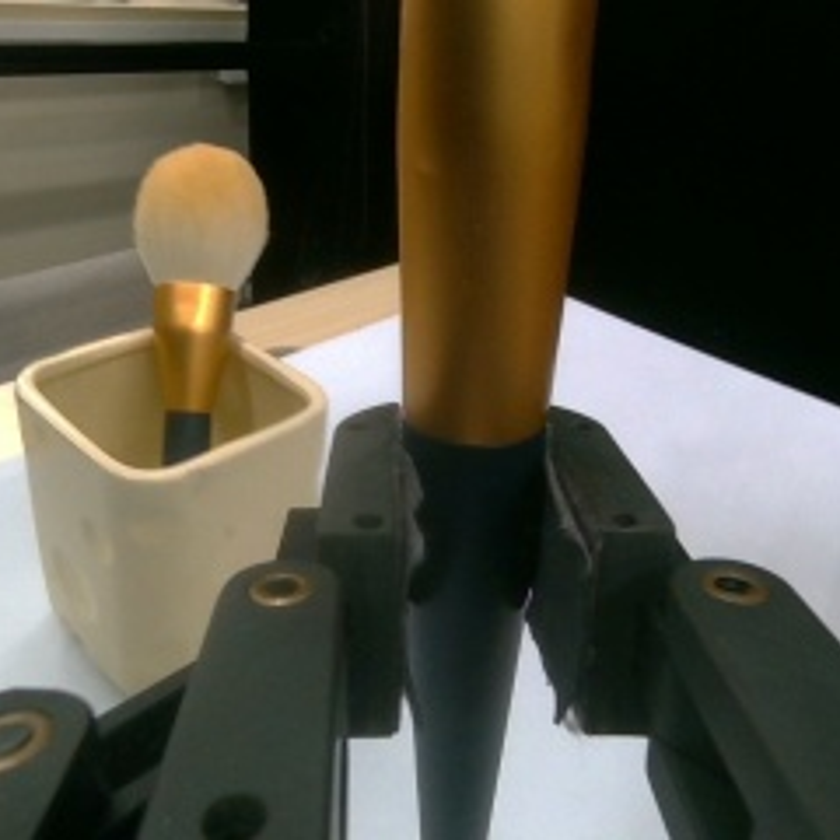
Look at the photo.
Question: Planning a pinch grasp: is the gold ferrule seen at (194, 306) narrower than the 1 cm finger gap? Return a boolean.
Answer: False

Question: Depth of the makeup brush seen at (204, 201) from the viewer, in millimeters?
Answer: 258

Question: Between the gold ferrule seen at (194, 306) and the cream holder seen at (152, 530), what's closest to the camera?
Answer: cream holder

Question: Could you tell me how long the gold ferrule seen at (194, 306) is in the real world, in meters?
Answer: 0.044

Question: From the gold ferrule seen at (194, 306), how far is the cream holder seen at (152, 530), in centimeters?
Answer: 8.5

